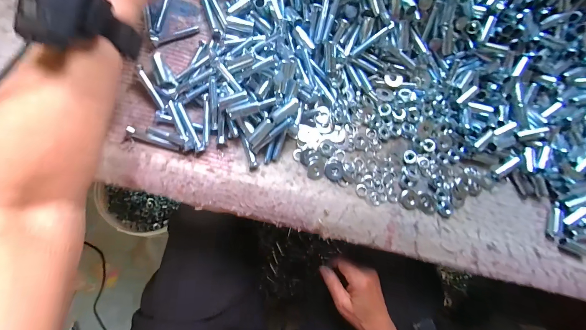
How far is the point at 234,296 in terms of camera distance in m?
0.401

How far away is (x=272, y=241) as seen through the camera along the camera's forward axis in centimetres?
73.3

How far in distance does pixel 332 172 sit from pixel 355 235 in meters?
0.080

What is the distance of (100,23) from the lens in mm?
202

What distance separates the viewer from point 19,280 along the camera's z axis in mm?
148

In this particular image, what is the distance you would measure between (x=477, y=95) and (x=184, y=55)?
1.244 ft

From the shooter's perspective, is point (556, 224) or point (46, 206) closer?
point (46, 206)

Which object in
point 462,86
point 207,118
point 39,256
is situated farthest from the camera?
point 462,86

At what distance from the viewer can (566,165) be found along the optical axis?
323 millimetres

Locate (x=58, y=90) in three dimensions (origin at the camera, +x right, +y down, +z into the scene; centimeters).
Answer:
(-17.4, -5.6, 19.0)

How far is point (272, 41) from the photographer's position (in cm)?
31.5

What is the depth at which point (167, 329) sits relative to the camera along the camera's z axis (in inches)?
13.50

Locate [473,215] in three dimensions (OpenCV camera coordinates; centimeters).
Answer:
(22.9, 6.4, 32.3)

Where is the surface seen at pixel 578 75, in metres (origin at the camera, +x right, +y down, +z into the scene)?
(0.398, -0.124, 0.354)

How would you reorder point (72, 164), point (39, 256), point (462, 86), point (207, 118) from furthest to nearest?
point (462, 86) → point (207, 118) → point (72, 164) → point (39, 256)

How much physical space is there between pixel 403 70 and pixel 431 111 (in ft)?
0.216

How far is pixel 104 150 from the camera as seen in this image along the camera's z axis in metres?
0.279

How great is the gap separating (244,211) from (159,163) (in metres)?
0.107

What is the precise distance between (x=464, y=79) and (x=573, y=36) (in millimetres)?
153

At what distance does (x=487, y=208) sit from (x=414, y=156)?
11.7 centimetres

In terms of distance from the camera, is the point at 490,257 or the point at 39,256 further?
the point at 490,257

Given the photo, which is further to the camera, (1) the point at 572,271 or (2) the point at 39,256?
(1) the point at 572,271

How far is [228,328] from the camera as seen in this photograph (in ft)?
1.240
